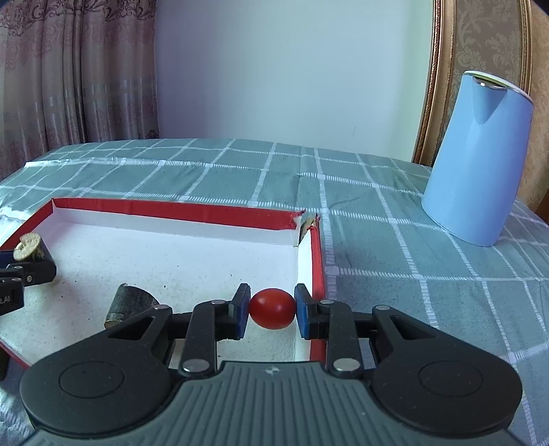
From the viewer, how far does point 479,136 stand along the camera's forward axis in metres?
0.23

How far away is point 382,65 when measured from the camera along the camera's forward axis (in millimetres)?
727

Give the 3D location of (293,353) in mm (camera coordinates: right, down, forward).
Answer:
(14, 83, 157)

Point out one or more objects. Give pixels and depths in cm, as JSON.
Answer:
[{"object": "red cherry tomato", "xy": [272, 308], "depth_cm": 12.0}]

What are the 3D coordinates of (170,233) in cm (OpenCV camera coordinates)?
(-10.3, 0.5, 24.8)

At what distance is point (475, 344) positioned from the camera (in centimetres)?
15.1

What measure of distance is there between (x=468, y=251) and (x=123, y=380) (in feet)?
1.19

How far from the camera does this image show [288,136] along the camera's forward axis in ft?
3.33

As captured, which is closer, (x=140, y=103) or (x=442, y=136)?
(x=442, y=136)

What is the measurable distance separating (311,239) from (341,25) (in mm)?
922

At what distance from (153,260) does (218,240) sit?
65 millimetres

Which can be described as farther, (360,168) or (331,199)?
(360,168)

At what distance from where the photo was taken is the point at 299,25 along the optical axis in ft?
2.46

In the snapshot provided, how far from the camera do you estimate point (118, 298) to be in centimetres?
14.1

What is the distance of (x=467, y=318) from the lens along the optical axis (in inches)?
6.90

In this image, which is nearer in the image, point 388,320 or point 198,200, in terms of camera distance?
point 388,320

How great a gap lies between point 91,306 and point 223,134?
3.533ft

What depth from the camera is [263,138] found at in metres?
1.06
